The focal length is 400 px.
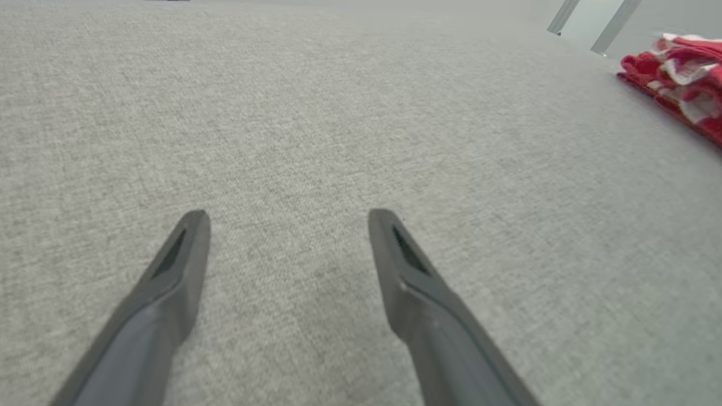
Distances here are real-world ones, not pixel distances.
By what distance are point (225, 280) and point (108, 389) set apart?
0.145ft

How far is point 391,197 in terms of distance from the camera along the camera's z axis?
14.6 cm

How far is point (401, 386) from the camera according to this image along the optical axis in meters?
0.100

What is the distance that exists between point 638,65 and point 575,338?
33.4 cm

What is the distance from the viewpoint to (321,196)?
0.442ft

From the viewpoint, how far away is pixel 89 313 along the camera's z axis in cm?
8.2

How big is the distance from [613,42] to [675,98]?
3.252 ft

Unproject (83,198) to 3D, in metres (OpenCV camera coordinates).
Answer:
(-0.078, -0.001, 0.102)

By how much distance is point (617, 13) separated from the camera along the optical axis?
1123mm

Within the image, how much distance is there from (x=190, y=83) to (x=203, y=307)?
0.346 feet

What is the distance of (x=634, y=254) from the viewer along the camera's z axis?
175 mm

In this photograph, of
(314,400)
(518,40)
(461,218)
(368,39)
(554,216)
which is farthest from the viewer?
(518,40)

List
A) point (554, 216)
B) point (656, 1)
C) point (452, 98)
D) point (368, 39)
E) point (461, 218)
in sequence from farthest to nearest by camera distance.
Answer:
point (656, 1) → point (368, 39) → point (452, 98) → point (554, 216) → point (461, 218)

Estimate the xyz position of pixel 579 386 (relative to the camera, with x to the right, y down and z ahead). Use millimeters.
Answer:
(59, 50, 118)

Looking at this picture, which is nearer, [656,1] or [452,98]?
[452,98]

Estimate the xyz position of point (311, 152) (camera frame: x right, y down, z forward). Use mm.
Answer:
(-19, -19, 149)

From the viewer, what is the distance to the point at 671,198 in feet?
0.738

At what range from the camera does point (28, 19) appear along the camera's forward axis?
6.30 inches

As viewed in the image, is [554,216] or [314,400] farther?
[554,216]

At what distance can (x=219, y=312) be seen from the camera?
3.70 inches

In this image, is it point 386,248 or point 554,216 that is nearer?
point 386,248

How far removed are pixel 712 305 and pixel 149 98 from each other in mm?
228

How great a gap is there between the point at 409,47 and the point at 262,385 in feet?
0.794
